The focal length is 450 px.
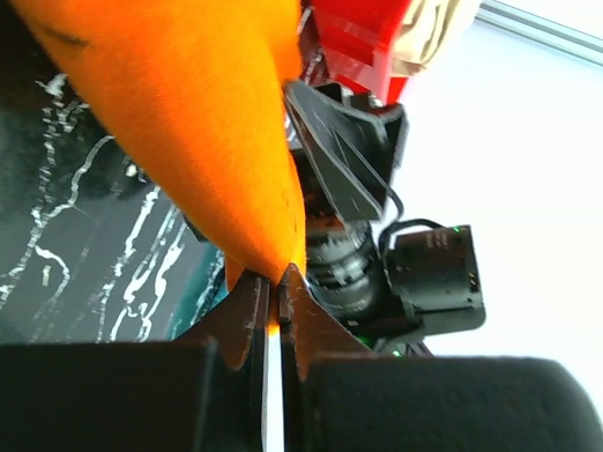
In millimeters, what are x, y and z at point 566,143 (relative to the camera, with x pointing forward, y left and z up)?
(738, -428, 133)

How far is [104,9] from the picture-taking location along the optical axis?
10.7cm

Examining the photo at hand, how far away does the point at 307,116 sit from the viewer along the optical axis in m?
0.197

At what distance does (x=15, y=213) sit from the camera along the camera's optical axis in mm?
163

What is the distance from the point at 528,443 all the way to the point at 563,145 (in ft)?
2.721

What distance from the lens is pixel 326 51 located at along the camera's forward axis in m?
0.447

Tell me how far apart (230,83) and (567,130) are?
76.9cm

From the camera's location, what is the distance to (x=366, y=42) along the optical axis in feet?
1.169

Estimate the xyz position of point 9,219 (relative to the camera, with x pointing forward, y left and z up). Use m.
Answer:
(0.162, 0.109, 0.003)

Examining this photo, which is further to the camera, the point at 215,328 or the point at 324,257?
the point at 324,257

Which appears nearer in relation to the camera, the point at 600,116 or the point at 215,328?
the point at 215,328

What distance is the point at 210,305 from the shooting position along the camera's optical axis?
51.0 centimetres

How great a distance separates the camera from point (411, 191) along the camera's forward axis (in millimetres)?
771

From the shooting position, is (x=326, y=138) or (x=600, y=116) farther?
(x=600, y=116)

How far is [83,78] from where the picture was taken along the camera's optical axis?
117 mm

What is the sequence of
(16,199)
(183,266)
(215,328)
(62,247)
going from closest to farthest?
(215,328) → (16,199) → (62,247) → (183,266)

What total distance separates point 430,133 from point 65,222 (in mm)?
674

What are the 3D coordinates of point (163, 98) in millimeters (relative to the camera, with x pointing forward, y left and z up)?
(117, 37, 34)

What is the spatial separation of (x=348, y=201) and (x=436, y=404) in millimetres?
192

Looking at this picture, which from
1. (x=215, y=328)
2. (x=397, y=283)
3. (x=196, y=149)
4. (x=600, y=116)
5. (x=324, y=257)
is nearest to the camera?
(x=215, y=328)

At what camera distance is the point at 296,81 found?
0.631 feet

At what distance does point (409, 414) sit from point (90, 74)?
0.115 m

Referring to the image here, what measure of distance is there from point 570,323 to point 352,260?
61.2 cm
